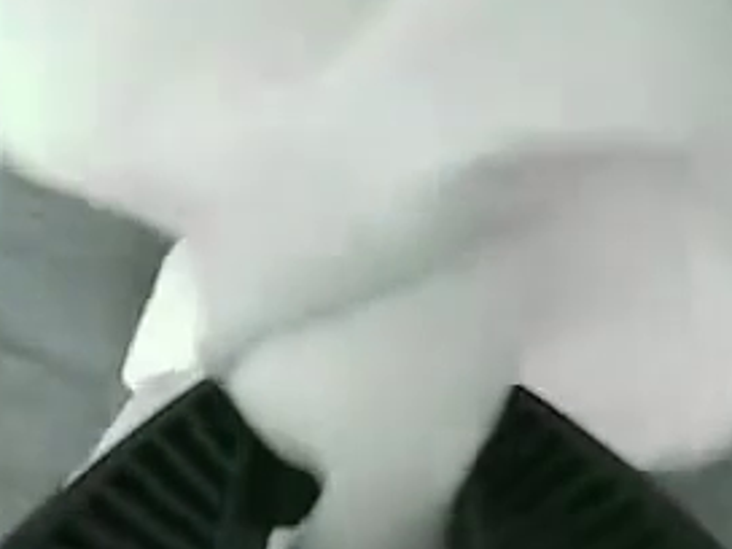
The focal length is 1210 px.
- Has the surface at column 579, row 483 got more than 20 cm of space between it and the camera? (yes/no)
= no
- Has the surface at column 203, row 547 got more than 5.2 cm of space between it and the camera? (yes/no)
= yes
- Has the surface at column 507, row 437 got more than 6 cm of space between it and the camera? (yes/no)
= yes
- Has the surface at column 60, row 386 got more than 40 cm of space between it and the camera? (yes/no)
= no
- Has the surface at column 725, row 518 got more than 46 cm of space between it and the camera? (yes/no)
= no
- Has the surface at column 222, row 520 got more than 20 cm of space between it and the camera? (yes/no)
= no
